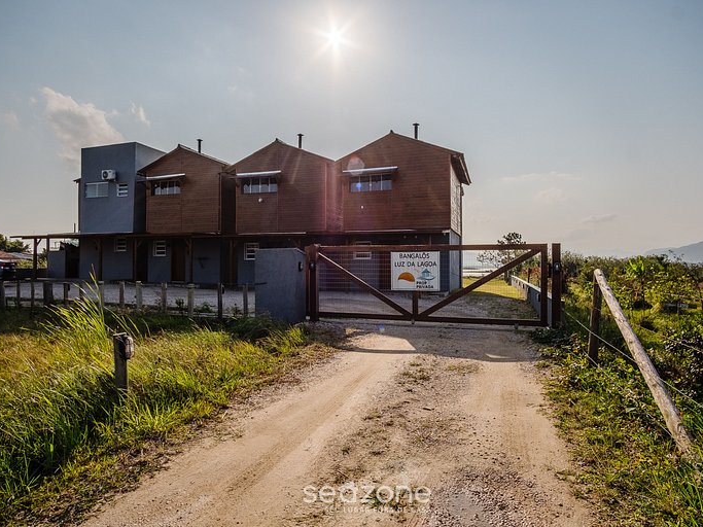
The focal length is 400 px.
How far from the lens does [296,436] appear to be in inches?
157

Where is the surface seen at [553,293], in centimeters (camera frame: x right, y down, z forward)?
(444, 67, 869)

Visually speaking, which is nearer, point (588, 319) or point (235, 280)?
point (588, 319)

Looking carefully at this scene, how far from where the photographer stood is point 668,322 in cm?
885

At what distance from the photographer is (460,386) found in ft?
17.9

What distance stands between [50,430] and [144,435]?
2.79ft

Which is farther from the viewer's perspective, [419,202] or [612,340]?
[419,202]

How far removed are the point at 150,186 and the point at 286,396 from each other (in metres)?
25.2

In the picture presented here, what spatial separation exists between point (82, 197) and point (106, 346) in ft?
90.3

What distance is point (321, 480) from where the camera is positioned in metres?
3.18

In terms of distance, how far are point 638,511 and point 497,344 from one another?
17.7 feet

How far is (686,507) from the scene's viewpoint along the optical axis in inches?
99.8

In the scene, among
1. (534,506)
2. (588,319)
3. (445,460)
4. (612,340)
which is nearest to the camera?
(534,506)

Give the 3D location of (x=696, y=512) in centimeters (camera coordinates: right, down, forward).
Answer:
(219, 157, 246)

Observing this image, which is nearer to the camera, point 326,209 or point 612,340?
point 612,340

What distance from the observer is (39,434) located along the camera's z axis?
158 inches

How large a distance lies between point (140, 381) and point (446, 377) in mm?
4067

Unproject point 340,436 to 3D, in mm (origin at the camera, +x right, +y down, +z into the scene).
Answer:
(-106, 1692, 3939)

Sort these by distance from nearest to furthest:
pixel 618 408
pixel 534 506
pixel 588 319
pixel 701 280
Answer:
pixel 534 506, pixel 618 408, pixel 588 319, pixel 701 280

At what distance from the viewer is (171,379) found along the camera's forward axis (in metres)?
5.12

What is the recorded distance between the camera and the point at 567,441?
370cm

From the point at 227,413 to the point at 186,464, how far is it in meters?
1.16

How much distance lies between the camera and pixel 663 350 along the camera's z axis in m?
5.14
